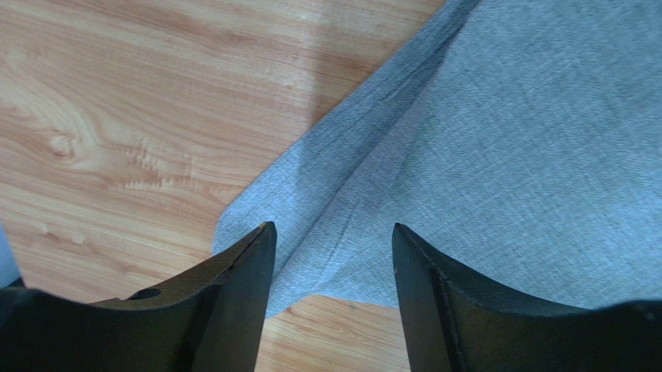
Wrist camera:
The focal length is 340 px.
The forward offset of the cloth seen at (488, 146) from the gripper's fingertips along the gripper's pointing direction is 28 mm.
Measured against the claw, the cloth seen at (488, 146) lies right.
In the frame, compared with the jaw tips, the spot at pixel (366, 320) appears lower.
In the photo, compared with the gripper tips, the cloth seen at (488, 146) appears higher.
